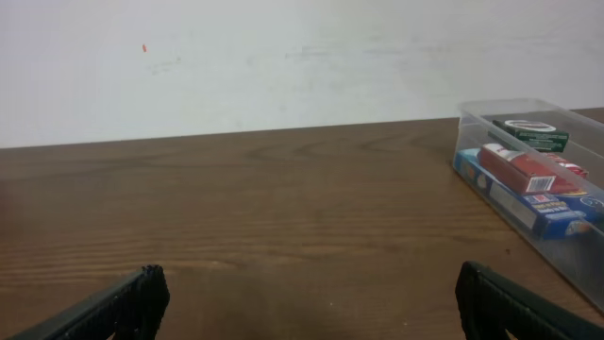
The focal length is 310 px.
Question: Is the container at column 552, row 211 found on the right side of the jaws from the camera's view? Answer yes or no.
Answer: yes

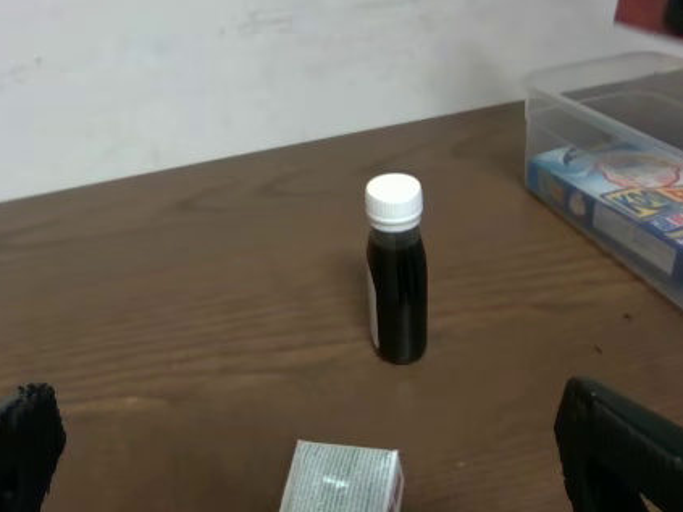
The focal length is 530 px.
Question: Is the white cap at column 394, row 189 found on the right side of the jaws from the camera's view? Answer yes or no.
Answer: yes

